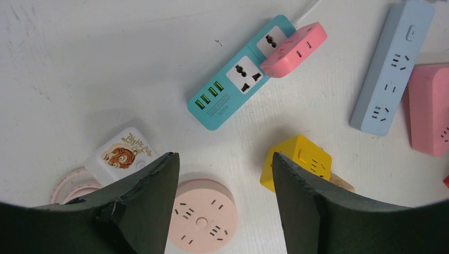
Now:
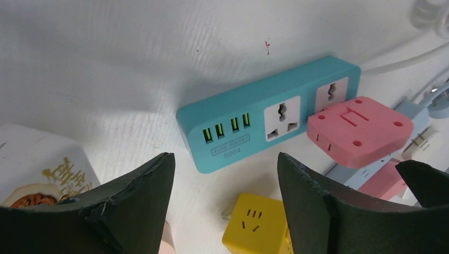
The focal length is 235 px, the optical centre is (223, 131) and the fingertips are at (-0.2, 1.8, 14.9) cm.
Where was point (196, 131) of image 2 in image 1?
[191, 104]
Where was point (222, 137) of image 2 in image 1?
[209, 102]
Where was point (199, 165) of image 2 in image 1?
[206, 125]
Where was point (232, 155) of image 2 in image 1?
[224, 112]
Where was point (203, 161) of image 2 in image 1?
[207, 122]
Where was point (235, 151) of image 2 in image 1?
[225, 108]
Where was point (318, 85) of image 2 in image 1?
[255, 42]
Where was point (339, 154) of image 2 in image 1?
[281, 71]
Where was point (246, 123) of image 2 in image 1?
[220, 87]
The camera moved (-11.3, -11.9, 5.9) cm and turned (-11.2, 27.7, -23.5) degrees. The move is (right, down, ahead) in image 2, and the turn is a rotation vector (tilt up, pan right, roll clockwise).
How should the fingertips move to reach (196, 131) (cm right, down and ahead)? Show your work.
In image 1: (191, 104)
Lens distortion: small
Corrected for the turn = (191, 104) rotated by (11.2, -27.7, 23.5) degrees = (83, 5)
Shift in y = 5 - 131 = -126 px
Pixels from centre = 5 - 131 = -126 px
Depth = (focal length · move down - pixels from centre · move ahead) / shift = (235 · (-11.9) - (-126) · 5.9) / (-126) = (-2796.5 - (-743.4)) / (-126) = -2053.1 / (-126) = 16.3 cm
Right of the camera = (x - centre x) · depth / focal length = (196 - 223) · 16.3 / 235 = -1.9 cm
Down from the camera = (y - centre y) · depth / focal length = (131 - 131) · 16.3 / 235 = 0.0 cm
Offset = (right, down, depth) - fingertips = (-1.9, 0.0, 16.3) - (-0.2, 1.8, 14.9) = (-1.7, -1.8, 1.4) cm
If I closed now, would that point be between the fingertips? no
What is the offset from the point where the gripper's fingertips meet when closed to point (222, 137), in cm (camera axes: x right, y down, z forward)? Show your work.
In image 1: (209, 102)
Lens distortion: small
Corrected for the turn = (209, 102) rotated by (11.2, -27.7, 23.5) degrees = (108, 15)
Shift in y = 15 - 137 = -122 px
Pixels from centre = 15 - 131 = -116 px
Depth = (focal length · move down - pixels from centre · move ahead) / shift = (235 · (-11.9) - (-116) · 5.9) / (-122) = (-2796.5 - (-684.4)) / (-122) = -2112.1 / (-122) = 17.3 cm
Right of the camera = (x - centre x) · depth / focal length = (222 - 223) · 17.3 / 235 = -0.1 cm
Down from the camera = (y - centre y) · depth / focal length = (137 - 131) · 17.3 / 235 = 0.4 cm
Offset = (right, down, depth) - fingertips = (-0.1, 0.4, 17.3) - (-0.2, 1.8, 14.9) = (0.1, -1.4, 2.4) cm
If I closed now, would that point be between the fingertips? no
